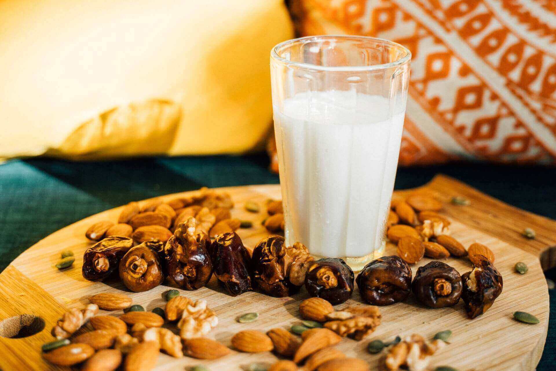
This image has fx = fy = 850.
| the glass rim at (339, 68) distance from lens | 43.9 centimeters |
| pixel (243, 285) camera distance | 45.3 centimeters |
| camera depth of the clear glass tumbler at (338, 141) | 45.5 centimeters |
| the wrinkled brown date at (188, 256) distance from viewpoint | 44.7 centimeters |
